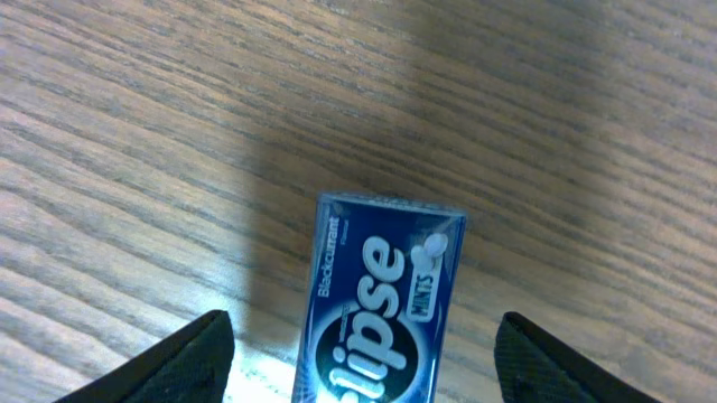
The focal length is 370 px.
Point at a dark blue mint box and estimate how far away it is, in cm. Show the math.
Pixel: (387, 240)
Endpoints: (309, 296), (446, 314)
Size in pixels = sqrt((446 - 309)^2 + (314 - 296)^2) = 138 px
Real size: about 3.5 cm
Depth = focal length * real size / size in pixels = 370 * 3.5 / 138 = 9.4 cm
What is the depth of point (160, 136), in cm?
11.3
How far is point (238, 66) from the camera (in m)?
0.112
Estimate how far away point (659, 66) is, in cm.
11.0
